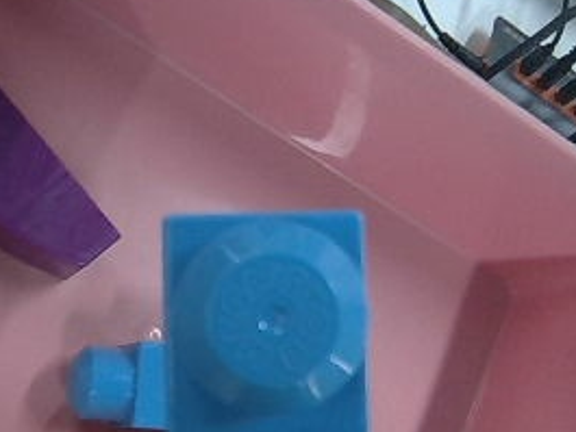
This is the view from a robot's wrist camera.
Question: So how far away from us is the point at (540, 35) in this picture? [centimeters] No need to be exact. Answer in JSON.
Answer: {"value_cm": 63}

Question: In this photo, does the point at (146, 213) lie less than 20 cm from the point the shot was taken from? Answer in JSON.
Answer: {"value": false}

Question: From the camera's viewpoint, is the point at (514, 185) closer in than the point at (487, 370)? Answer in JSON.
Answer: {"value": true}

Question: So how far away from us is the point at (61, 404) in this picture? [centimeters] No need to be exact. Answer in JSON.
Answer: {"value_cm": 38}

Question: The point at (174, 74) is how far from the camera? [centimeters] No need to be exact. Answer in JSON.
Answer: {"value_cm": 41}

Question: Could you estimate how far the point at (224, 196) is from the camera? [centimeters] No need to be exact. Answer in JSON.
Answer: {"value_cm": 43}

Question: how far the point at (146, 213) from the point at (224, 196)
[centimeters] No need to be exact. Answer in JSON.
Answer: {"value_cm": 4}

Question: Let me check the distance from the point at (514, 185) to the point at (61, 404). [centimeters] No need to be exact. Answer in JSON.
Answer: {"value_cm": 19}

